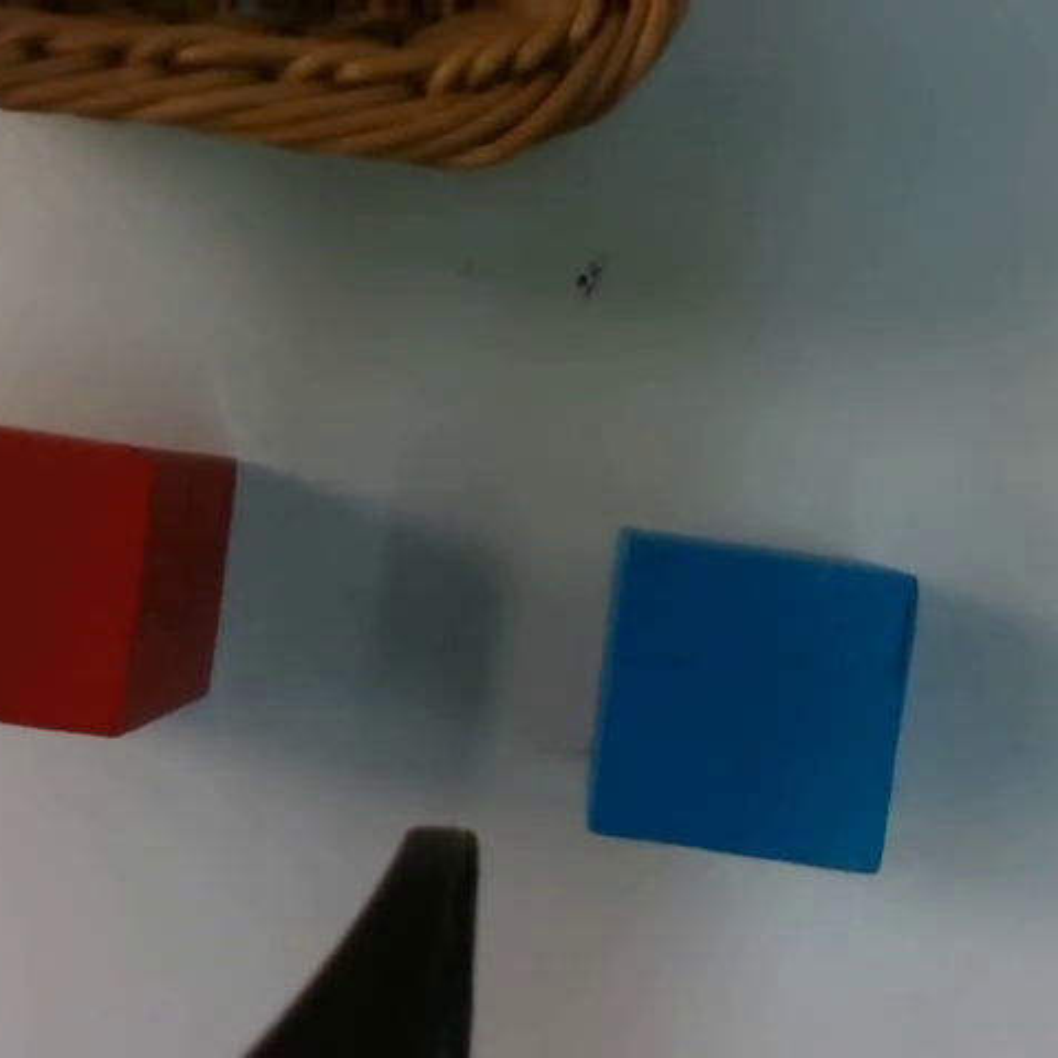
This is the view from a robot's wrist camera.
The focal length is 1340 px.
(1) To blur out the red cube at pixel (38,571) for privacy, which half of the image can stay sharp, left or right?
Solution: right
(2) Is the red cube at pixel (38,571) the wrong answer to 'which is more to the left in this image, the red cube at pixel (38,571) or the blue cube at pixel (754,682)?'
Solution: no
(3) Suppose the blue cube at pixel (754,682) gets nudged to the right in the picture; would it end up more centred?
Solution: no
